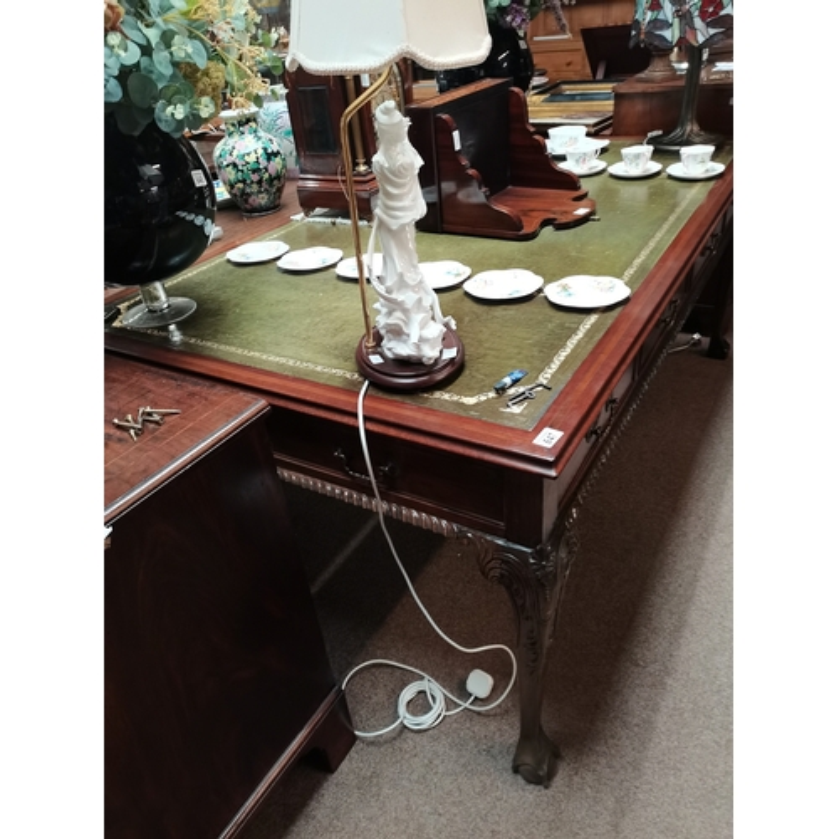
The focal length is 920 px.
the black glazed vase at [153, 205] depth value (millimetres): 1563
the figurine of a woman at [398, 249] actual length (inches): 15.2
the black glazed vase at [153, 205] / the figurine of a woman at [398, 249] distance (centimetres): 47.5
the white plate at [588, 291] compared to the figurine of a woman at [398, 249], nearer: figurine of a woman
